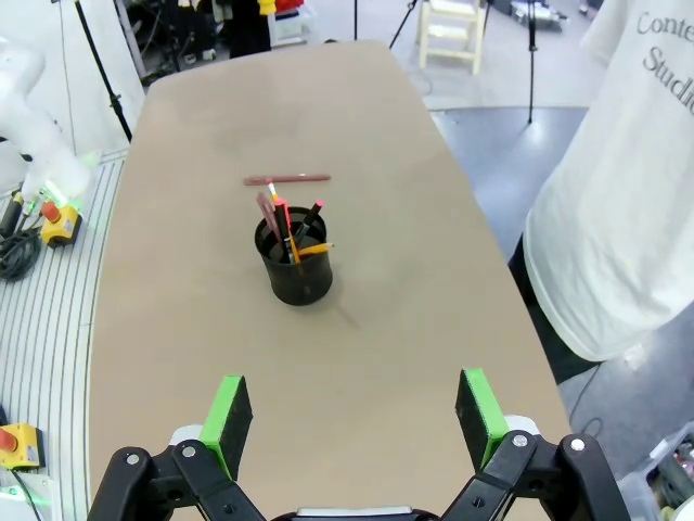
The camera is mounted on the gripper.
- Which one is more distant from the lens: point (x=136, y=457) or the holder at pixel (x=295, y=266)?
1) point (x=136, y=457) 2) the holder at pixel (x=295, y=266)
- 2) the holder at pixel (x=295, y=266)
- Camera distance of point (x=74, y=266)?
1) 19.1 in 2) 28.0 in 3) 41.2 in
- 2) 28.0 in
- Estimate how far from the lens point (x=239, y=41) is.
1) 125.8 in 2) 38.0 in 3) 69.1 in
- 3) 69.1 in
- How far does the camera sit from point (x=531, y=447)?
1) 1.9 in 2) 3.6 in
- 2) 3.6 in
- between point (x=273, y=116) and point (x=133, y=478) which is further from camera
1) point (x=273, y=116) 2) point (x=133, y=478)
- 1) point (x=273, y=116)
